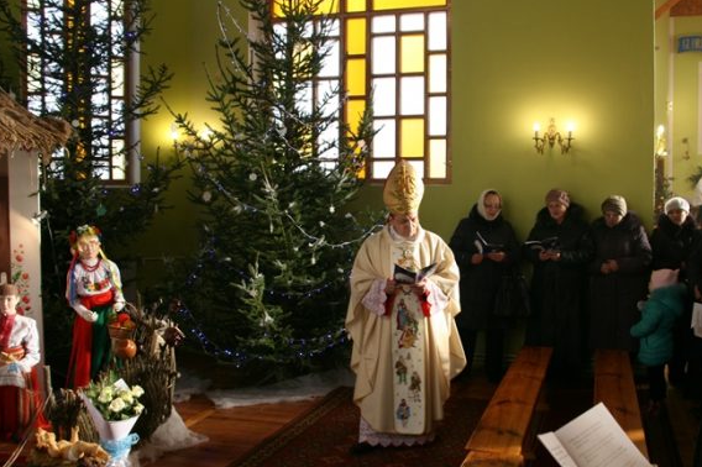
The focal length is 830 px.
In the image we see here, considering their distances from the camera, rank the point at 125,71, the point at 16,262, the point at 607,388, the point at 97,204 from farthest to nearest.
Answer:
the point at 125,71 > the point at 97,204 > the point at 16,262 > the point at 607,388

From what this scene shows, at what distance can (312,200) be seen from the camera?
826 cm

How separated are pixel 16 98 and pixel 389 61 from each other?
160 inches

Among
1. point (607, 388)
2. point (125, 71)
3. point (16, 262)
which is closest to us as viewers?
point (607, 388)

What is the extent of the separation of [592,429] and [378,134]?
7.63 meters

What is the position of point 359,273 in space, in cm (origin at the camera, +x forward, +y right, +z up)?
(633, 6, -31)

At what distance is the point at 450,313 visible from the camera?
21.4ft

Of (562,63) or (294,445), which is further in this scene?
(562,63)

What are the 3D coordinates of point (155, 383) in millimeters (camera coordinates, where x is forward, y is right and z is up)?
(5983, -1405, -1077)

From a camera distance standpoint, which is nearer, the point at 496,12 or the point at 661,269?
the point at 661,269

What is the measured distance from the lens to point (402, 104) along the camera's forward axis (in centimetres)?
953

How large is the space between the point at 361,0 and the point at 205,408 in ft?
16.5

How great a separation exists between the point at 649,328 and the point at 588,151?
8.16 ft

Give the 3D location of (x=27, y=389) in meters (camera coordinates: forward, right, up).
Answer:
(6.69, -2.59, -1.25)

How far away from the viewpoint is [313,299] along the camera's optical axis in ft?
26.9

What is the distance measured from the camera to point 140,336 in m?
6.08

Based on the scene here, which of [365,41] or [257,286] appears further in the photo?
[365,41]

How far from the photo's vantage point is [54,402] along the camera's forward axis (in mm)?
4427

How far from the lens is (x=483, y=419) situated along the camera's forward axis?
509cm

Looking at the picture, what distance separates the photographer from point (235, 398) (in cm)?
779

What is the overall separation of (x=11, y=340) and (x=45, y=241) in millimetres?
2016

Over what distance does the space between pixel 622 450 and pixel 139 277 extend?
26.3 ft

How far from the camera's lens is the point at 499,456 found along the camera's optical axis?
4.37m
